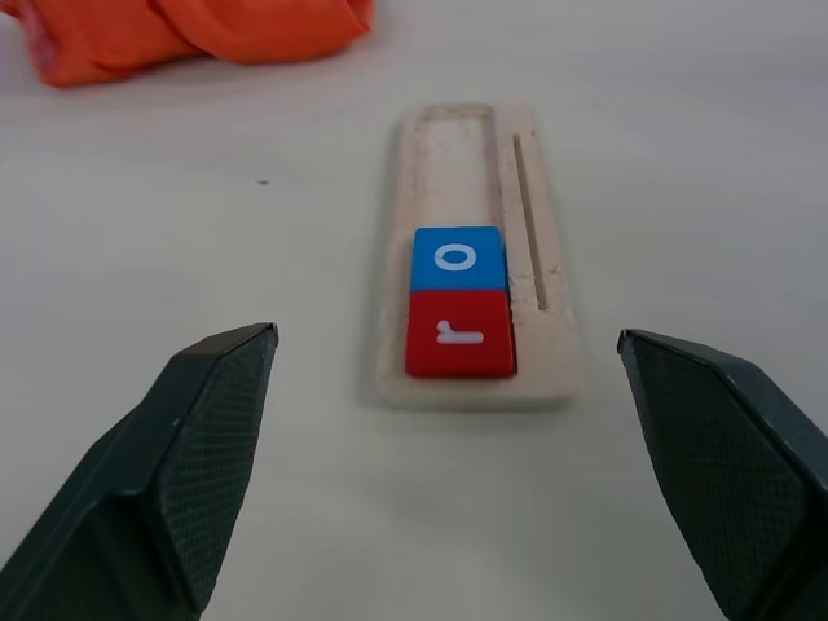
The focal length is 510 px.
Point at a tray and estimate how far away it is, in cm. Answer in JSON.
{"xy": [471, 154], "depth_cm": 22.8}
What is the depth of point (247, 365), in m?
0.084
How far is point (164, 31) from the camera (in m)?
0.295
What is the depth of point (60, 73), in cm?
31.3
